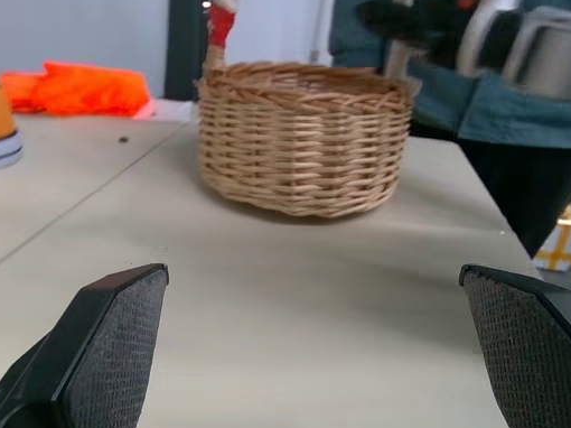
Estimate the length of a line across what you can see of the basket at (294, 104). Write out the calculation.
True span: about 19.0 cm
Endpoints: (198, 81), (408, 131)
Span in the image = sqrt((408 - 198)^2 + (131 - 81)^2) = 216 px
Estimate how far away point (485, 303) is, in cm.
9.3
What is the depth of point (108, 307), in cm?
7.1
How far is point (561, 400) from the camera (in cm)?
6.8
